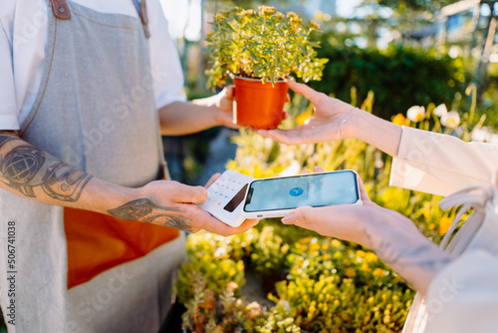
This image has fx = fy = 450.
Tell me the width of the potted plant @ (x=261, y=60) in the real world. Use mm. Roughly is fine.
=> ~168 millimeters
the plant pot @ (x=259, y=103) how wide
Use mm. Roughly is fine.
=> ~81 millimeters
Give the depth of the plant pot @ (x=259, y=103) relative to the camera. Use mm. Roughly is fine.
=> ~651 millimeters
